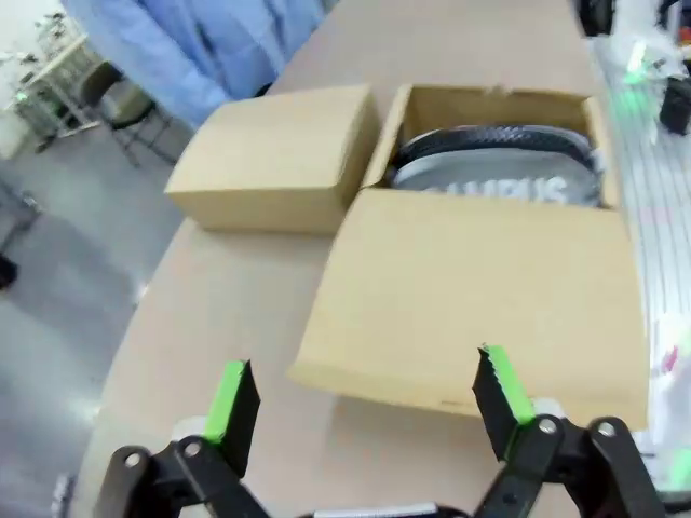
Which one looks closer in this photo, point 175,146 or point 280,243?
point 280,243

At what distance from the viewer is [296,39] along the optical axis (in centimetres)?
81.0

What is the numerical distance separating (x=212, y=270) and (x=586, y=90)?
619 mm

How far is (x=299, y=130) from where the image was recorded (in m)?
0.45

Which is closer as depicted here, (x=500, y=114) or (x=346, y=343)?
(x=346, y=343)

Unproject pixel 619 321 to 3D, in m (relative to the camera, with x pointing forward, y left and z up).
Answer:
(0.214, -0.181, -0.037)

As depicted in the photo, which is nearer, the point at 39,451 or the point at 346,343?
the point at 346,343

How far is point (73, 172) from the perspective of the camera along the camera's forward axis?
9.111ft

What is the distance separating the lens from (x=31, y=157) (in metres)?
3.51

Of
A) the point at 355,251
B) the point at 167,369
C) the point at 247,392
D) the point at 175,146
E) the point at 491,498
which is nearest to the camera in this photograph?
the point at 491,498

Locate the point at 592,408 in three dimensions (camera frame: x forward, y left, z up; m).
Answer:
(0.189, -0.146, -0.085)

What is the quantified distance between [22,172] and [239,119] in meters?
4.74

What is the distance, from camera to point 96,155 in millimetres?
2759

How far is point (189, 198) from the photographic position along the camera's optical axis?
0.46m

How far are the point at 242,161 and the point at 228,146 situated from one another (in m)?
0.05

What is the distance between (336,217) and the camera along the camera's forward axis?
1.411ft

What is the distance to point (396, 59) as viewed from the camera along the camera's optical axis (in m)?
0.64

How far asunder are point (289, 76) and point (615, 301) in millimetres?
691

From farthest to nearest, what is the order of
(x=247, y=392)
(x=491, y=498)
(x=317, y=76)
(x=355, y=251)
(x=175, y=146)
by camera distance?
(x=175, y=146), (x=317, y=76), (x=355, y=251), (x=247, y=392), (x=491, y=498)

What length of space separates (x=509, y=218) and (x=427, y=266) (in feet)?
0.28

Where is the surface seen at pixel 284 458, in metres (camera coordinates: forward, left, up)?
(0.344, 0.059, -0.186)

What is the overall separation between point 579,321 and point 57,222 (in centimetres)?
326.0

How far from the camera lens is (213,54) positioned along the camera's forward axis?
69.6 centimetres
